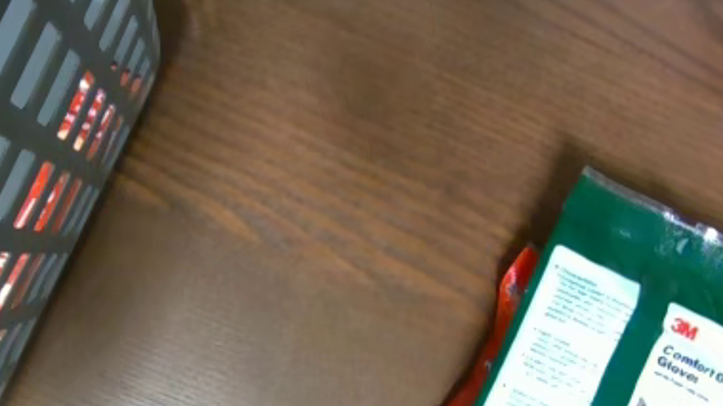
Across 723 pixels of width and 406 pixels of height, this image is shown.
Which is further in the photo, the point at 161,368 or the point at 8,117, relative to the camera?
the point at 161,368

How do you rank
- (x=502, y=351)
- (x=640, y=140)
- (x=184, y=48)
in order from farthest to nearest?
(x=640, y=140) → (x=184, y=48) → (x=502, y=351)

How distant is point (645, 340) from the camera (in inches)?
13.30

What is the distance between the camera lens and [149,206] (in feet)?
1.18

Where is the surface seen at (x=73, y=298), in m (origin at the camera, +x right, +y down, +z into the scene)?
(-0.169, 0.056, 0.346)

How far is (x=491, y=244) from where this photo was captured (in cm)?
38.5

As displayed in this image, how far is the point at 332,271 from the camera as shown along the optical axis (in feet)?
1.21

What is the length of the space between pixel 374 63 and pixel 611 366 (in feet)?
0.72

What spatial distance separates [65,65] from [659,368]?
32.0cm

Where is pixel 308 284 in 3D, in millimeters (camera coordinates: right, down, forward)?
(-33, 49, 366)

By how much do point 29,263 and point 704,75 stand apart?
0.41 meters

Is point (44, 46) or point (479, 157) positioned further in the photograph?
point (479, 157)

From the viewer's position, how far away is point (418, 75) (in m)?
0.39

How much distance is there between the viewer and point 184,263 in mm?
358

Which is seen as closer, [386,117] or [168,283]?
[168,283]

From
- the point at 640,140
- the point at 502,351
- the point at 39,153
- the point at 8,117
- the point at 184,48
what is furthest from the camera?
the point at 640,140

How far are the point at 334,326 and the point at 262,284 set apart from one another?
0.05 meters

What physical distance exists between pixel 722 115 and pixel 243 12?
1.010ft

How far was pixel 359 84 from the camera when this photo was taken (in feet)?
1.27

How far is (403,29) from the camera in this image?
1.298 ft

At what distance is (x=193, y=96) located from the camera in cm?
37.2

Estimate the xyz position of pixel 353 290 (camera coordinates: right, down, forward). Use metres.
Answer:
(-0.005, 0.053, 0.370)

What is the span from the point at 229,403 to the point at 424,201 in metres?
0.17
